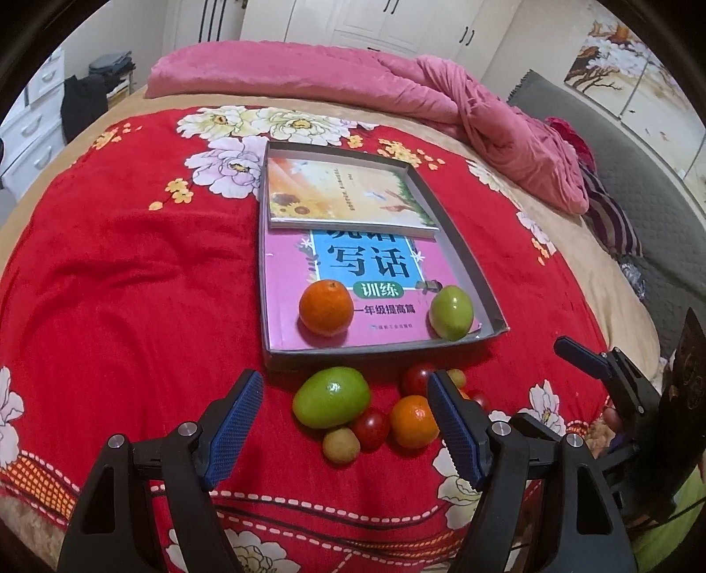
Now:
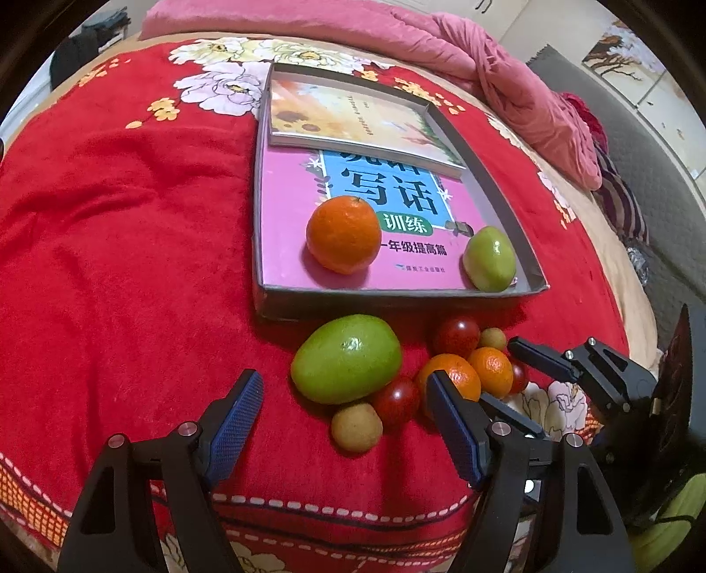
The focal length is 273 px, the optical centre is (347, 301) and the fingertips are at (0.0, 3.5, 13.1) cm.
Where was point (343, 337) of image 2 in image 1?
[327, 383]
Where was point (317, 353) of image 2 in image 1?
[309, 394]
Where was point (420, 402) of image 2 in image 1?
[390, 429]
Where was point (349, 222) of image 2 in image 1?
[327, 302]
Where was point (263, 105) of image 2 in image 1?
[262, 184]
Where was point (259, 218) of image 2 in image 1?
[264, 297]
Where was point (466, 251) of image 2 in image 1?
[431, 308]
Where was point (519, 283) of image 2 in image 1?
[483, 328]
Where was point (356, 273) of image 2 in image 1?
[338, 335]
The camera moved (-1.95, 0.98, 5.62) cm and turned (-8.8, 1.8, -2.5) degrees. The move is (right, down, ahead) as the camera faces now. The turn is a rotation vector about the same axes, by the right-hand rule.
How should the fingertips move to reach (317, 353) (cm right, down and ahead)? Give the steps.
In image 1: (309, 394)
Lens distortion: too large to triangulate
Depth ≈ 11.5 cm
Right of the camera = (x − centre x) × depth ÷ focal length = (317 − 347) × 11.5 ÷ 273 = -1.3 cm
Down from the camera = (y − centre y) × depth ÷ focal length = (353 − 301) × 11.5 ÷ 273 = 2.2 cm
Offset = (right, down, depth) − fingertips = (-1.3, 2.2, 11.5) − (0.0, 3.5, 13.1) = (-1.3, -1.3, -1.6) cm
Would the fingertips close on that exact spot? maybe
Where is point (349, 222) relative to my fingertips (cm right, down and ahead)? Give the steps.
In image 1: (327, 302)
Lens distortion: small
Corrected for the turn = (327, 302) rotated by (8.8, -1.8, 2.5) degrees = (319, 259)
Disparity in y = 259 − 222 = 37 px
Pixels from centre = 259 − 301 = -42 px
Depth = (focal length × move down − pixels from centre × move ahead) ÷ disparity = (273 × 0.98 − (-42) × 5.62) ÷ 37 = (267.54 − (-236.04)) ÷ 37 = 503.58 ÷ 37 = 13.6 cm
Right of the camera = (x − centre x) × depth ÷ focal length = (349 − 347) × 13.6 ÷ 273 = 0.1 cm
Down from the camera = (y − centre y) × depth ÷ focal length = (222 − 301) × 13.6 ÷ 273 = -3.9 cm
Offset = (right, down, depth) − fingertips = (0.1, -3.9, 13.6) − (0.0, 3.5, 13.1) = (0.1, -7.4, 0.5) cm
Would the fingertips close on that exact spot? no
